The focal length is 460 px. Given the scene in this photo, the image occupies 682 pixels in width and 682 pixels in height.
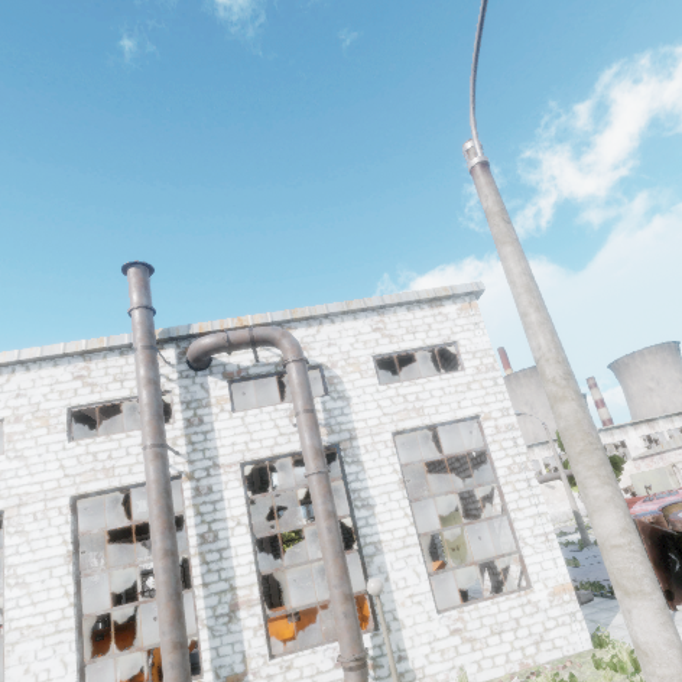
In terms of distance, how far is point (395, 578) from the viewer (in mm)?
11909

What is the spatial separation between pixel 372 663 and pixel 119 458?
873cm

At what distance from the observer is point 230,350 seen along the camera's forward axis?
13.3m

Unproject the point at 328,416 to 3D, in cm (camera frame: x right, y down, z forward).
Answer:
(-36, 234, 1369)

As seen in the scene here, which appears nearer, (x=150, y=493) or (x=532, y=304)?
(x=532, y=304)

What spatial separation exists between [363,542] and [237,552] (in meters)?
3.41

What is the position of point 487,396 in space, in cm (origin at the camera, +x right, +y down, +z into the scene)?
(464, 182, 1435)

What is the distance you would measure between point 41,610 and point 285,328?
9.81m

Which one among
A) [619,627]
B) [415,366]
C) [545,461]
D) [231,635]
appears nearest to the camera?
[231,635]

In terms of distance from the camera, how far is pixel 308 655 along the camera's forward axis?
36.1 ft

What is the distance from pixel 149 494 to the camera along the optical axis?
1130 cm

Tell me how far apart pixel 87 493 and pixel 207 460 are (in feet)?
10.6

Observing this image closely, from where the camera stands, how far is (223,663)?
10814 millimetres

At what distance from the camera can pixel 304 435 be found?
1219 centimetres

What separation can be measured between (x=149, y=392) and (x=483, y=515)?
1258 cm

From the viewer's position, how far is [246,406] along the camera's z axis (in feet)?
75.5

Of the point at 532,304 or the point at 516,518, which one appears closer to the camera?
the point at 532,304

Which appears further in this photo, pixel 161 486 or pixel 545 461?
pixel 545 461

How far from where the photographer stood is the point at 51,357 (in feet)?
45.0

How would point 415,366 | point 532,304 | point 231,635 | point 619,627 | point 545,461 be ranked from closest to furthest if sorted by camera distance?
point 532,304
point 231,635
point 619,627
point 415,366
point 545,461

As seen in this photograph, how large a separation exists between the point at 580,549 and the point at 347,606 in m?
25.6

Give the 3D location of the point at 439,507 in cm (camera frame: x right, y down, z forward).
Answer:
(490, 832, 2192)

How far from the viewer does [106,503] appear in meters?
24.4
